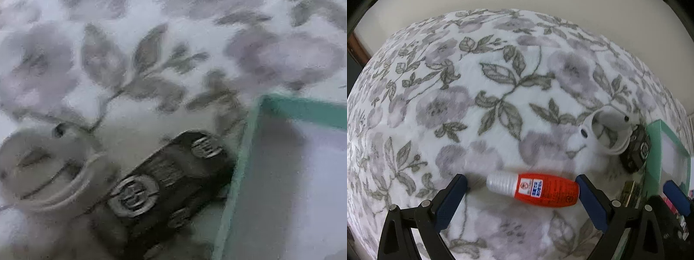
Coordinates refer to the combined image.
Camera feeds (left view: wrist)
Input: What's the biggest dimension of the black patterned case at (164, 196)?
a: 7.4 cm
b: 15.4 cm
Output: a
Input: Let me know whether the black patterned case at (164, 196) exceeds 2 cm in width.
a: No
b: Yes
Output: b
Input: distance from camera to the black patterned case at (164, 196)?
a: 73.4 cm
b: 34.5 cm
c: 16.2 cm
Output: c
